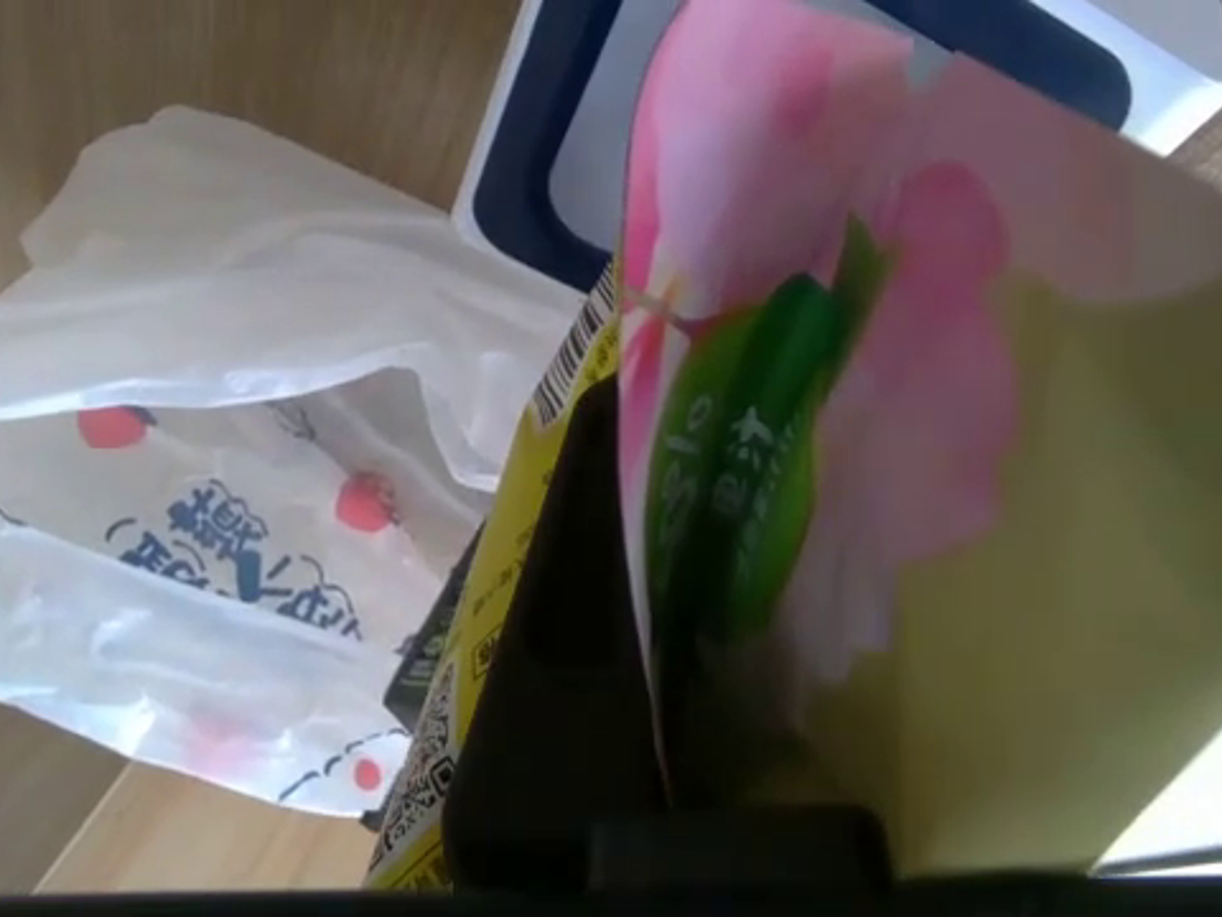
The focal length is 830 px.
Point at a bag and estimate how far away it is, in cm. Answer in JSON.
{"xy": [146, 482], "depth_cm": 31.6}
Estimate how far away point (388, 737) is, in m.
0.31
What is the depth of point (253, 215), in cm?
24.4
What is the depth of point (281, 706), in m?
0.29
